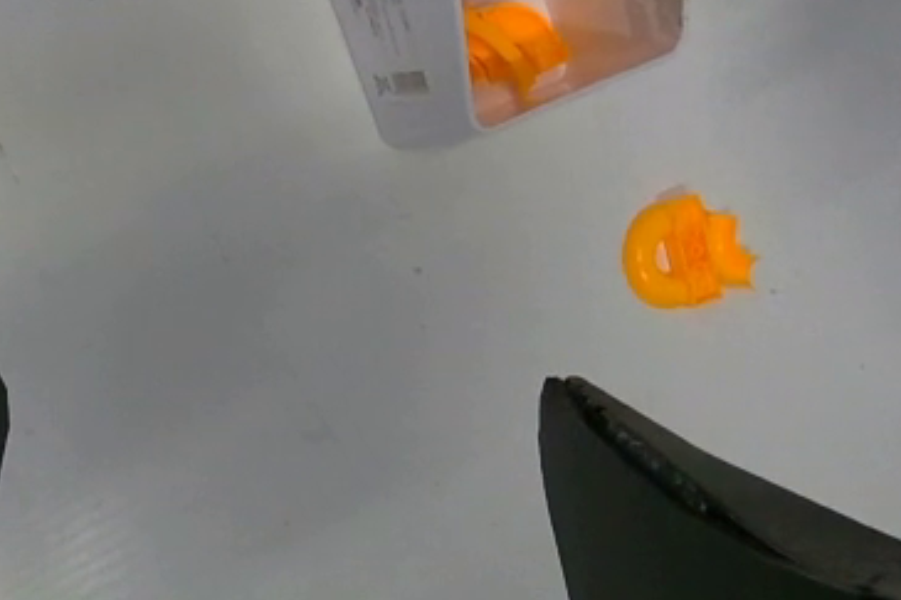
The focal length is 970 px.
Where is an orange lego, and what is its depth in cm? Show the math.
Position in the image: (697, 238)
Endpoints: (668, 201), (701, 302)
Size in pixels = √((701 - 668)² + (302 - 201)²) = 106 px
Physical size ≈ 4.7 cm
Distance = focal length · physical size / size in pixels = 970 · 4.7 / 106 = 43.0 cm
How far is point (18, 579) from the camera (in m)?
0.340
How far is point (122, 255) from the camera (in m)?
0.349
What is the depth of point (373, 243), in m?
0.382
